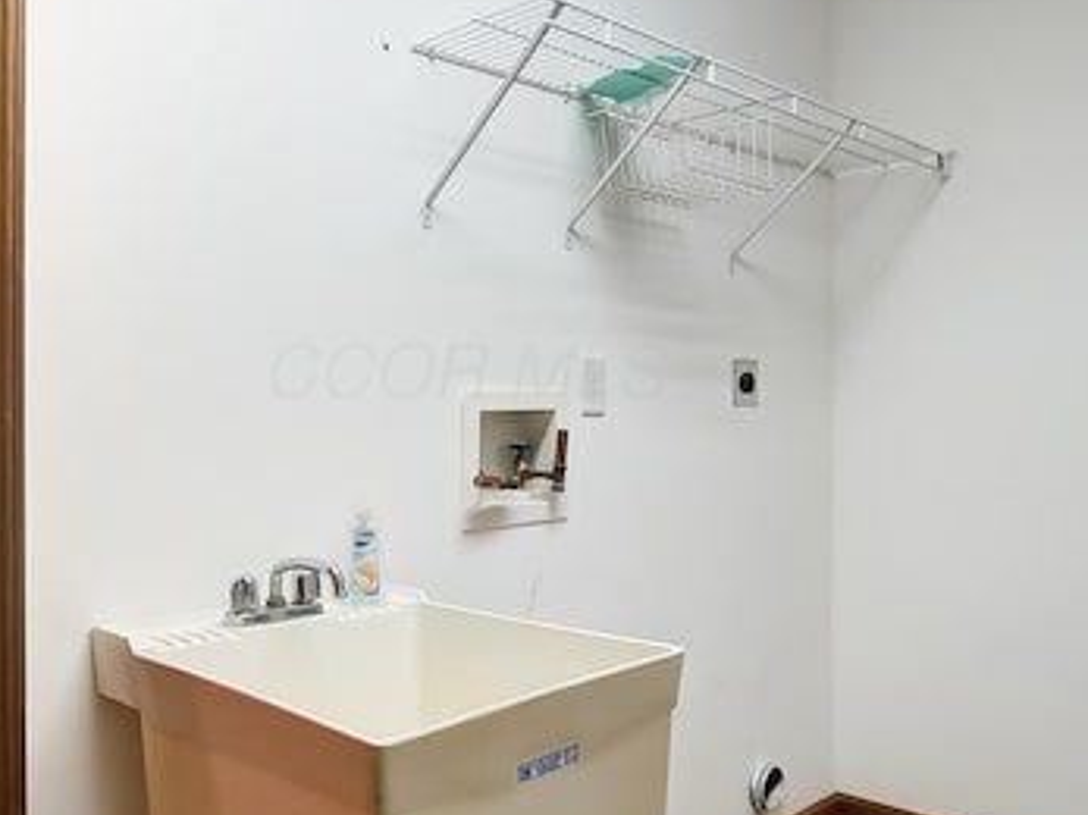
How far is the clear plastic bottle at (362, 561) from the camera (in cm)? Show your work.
Endpoints: (365, 510), (365, 601)
Actual size ≈ 14.5 cm
Apparent size = 601 - 510 = 91 px
Focal length ≈ 1030 px
Distance from the camera = focal length * actual size / apparent size = 1030 * 14.5 / 91 = 164.1 cm
